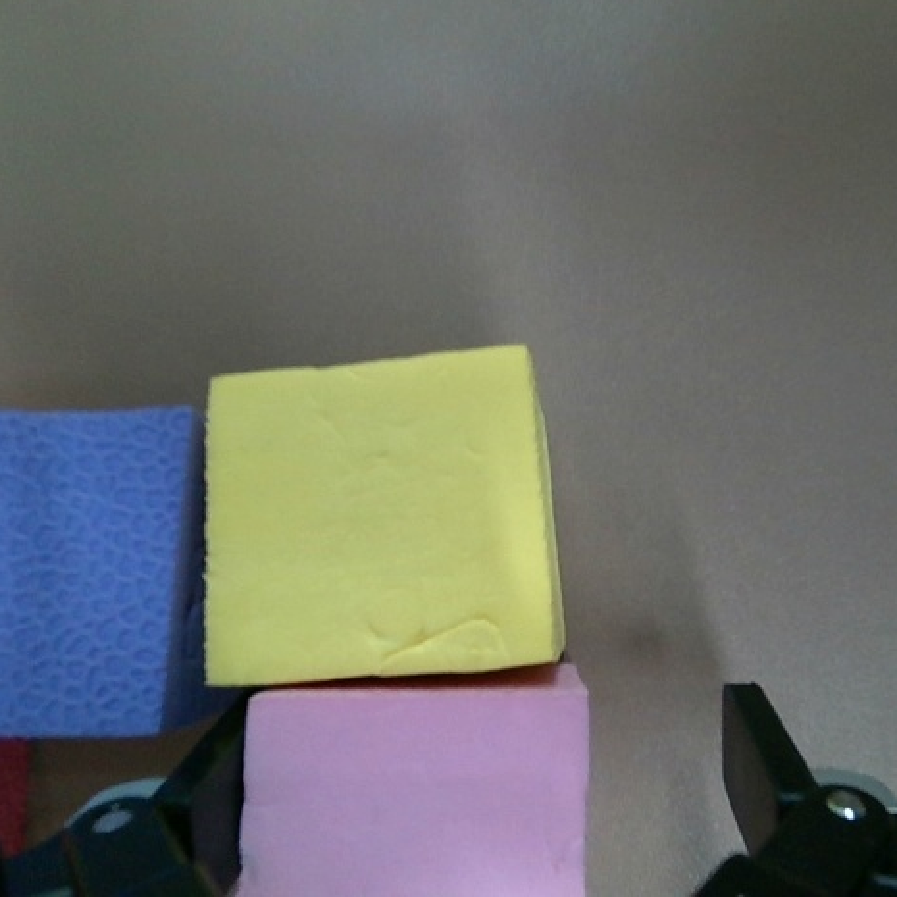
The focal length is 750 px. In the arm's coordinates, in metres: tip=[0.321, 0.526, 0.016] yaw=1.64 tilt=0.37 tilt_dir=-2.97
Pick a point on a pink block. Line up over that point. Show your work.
Pink block: pixel (414, 782)
Where the gripper would land: (505, 709)
Error right in the picture ≈ -0.012 m
Error up in the picture ≈ -0.008 m
Picture right, in the arm's axes = (cos(yaw), sin(yaw)) = (cos(1.64), sin(1.64)) = (-0.069, 0.998)
Picture up, in the arm's axes = (-sin(yaw), cos(yaw)) = (-0.998, -0.069)
Move = error right × picture right + error up × picture up = -0.012 × (-0.069, 0.998) + (-0.008) × (-0.998, -0.069) = (0.009, -0.011) m
Goal = tip + move = (0.321, 0.526) + (0.009, -0.011) = (0.330, 0.515) m
Length of the move = √(0.009² + (-0.011)²) = 0.014 m
Lined up already (within 0.02 m)? 0.014 < 0.02, so yes
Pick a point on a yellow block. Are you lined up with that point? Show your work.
Yellow block: pixel (380, 511)
Where the gripper would land: (505, 709)
Error right in the picture ≈ -0.019 m
Error up in the picture ≈ 0.038 m
Picture right, in the arm's axes = (cos(yaw), sin(yaw)) = (cos(1.64), sin(1.64)) = (-0.069, 0.998)
Picture up, in the arm's axes = (-sin(yaw), cos(yaw)) = (-0.998, -0.069)
Move = error right × picture right + error up × picture up = -0.019 × (-0.069, 0.998) + 0.038 × (-0.998, -0.069) = (-0.037, -0.022) m
Goal = tip + move = (0.321, 0.526) + (-0.037, -0.022) = (0.284, 0.504) m
Length of the move = √((-0.037)² + (-0.022)²) = 0.043 m
Lined up (within 0.02 m)? 0.043 ≥ 0.02, so no
